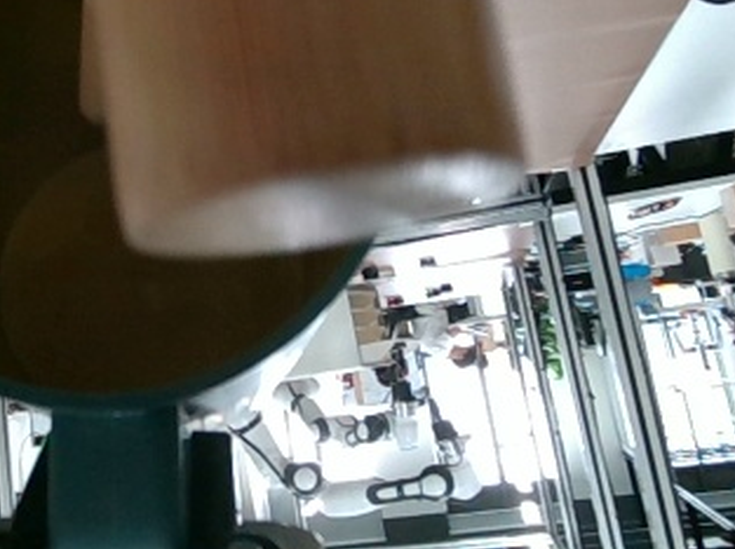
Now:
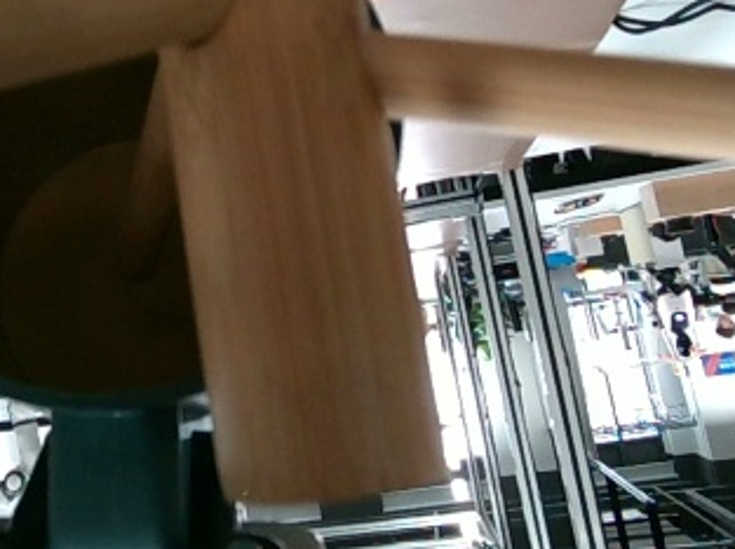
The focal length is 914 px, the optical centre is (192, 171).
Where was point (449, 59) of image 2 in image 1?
moved
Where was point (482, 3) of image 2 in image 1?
out of view
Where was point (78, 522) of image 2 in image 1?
on the gripper
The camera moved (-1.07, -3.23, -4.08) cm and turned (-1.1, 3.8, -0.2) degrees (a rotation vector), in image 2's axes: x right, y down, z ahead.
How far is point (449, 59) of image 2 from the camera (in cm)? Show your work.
Same point in image 1: it moved, so can't triangulate
Depth ≈ 9.2 cm
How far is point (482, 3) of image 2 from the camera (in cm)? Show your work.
Same point in image 1: out of view, so can't triangulate
Depth ≈ 81.6 cm
